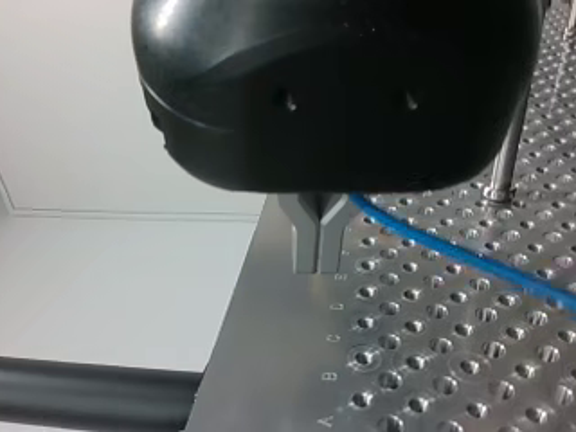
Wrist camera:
- Let me know whether the post near [510, 162] is farther from the camera than 500 mm.
- Nope.
- I'd like the distance from the camera to the point at [31, 54]. Report lengths in mm.
- Around 1313 mm.
- Could you work out the distance between the post near [510, 162] and the point at [548, 184]? Report lengths in mm.
- Around 41 mm.
- I wonder if the point at [135, 315] is further away from the camera than the point at [575, 285].
- Yep.
- how far past the point at [472, 368] is the point at [548, 184], depth-wise
Report lengths in mm.
- Around 108 mm.
